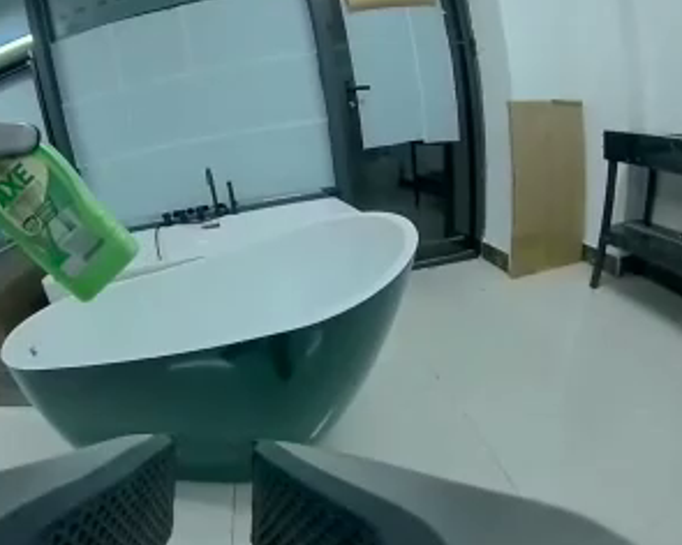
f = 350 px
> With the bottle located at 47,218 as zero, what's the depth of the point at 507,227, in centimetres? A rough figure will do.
190
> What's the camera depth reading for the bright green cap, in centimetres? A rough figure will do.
Not found.
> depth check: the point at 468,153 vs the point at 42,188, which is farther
point at 468,153
